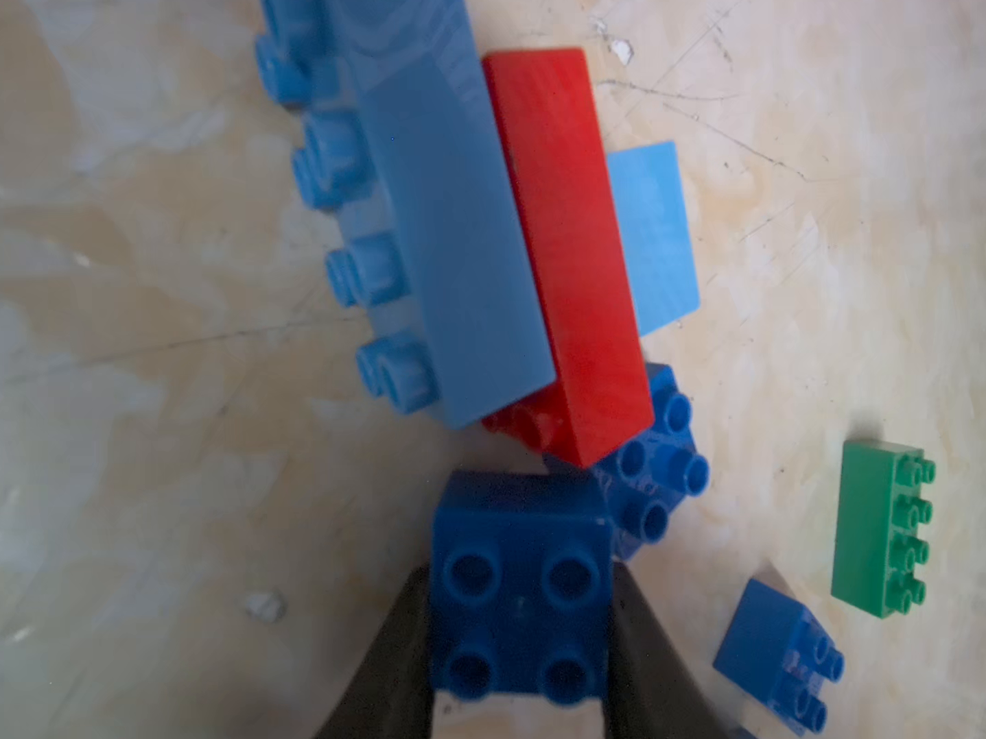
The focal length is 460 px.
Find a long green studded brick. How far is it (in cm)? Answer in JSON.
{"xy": [881, 527], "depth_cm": 18.7}
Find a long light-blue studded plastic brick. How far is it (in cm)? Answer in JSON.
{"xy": [442, 208], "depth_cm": 6.5}
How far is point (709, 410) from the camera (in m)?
0.15
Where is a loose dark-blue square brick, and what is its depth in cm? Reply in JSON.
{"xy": [771, 647], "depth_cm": 14.8}
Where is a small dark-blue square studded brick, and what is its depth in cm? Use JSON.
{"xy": [521, 527], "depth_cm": 7.9}
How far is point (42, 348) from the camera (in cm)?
6.6
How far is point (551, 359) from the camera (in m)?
0.07
